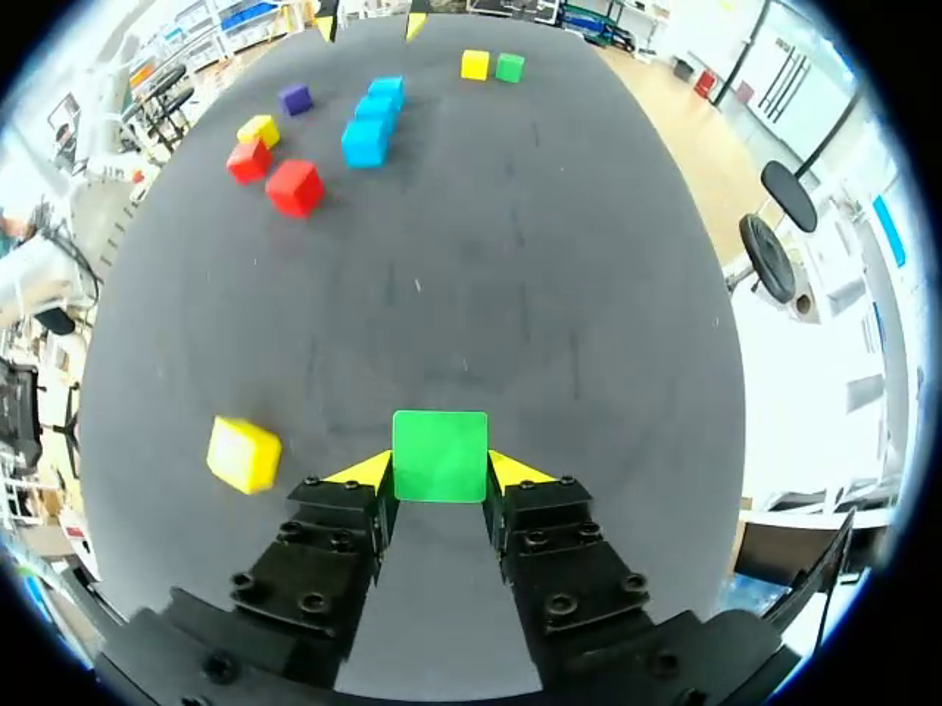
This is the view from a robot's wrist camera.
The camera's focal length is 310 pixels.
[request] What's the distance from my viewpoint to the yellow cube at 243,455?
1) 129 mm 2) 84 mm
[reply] 1) 129 mm
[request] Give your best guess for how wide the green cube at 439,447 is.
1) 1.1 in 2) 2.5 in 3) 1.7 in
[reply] 1) 1.1 in
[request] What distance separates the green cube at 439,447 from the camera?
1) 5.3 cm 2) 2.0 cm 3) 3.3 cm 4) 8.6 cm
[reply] 4) 8.6 cm
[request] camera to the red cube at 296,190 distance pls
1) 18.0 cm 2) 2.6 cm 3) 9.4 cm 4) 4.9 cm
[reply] 1) 18.0 cm
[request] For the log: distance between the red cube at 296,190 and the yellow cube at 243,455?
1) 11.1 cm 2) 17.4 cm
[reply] 2) 17.4 cm
